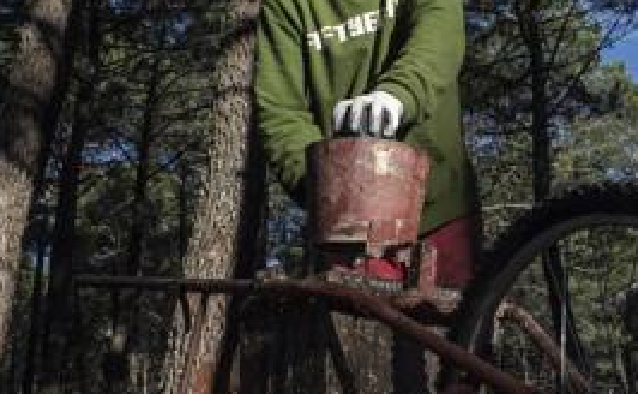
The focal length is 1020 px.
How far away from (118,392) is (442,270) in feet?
55.7

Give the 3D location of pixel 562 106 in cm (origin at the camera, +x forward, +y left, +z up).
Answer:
(1803, -432, 159)

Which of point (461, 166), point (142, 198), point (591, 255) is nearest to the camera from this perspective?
point (591, 255)

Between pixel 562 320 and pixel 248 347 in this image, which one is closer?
pixel 562 320

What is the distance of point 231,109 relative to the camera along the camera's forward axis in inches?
293

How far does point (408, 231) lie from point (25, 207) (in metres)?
5.88

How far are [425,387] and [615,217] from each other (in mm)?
916

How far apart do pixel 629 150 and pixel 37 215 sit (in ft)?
74.1

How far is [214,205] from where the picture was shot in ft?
23.5

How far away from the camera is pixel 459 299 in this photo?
2.53 m

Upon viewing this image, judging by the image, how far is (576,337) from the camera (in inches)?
95.2

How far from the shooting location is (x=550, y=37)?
58.6 ft

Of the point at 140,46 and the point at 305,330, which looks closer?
the point at 305,330

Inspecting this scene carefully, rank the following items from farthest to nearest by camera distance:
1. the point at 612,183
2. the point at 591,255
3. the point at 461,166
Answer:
1. the point at 461,166
2. the point at 591,255
3. the point at 612,183

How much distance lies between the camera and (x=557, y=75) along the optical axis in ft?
60.4

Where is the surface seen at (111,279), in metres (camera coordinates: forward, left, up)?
(2.82, 0.58, -0.23)

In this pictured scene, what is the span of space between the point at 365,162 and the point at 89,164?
19.6 metres

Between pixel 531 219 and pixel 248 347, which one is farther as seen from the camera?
pixel 248 347

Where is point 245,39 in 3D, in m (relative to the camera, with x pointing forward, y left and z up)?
(7.64, 0.55, 1.18)

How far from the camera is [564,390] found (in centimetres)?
234

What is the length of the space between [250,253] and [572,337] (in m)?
6.11

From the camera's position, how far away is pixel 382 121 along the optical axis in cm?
269

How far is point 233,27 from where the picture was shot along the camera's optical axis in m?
7.68
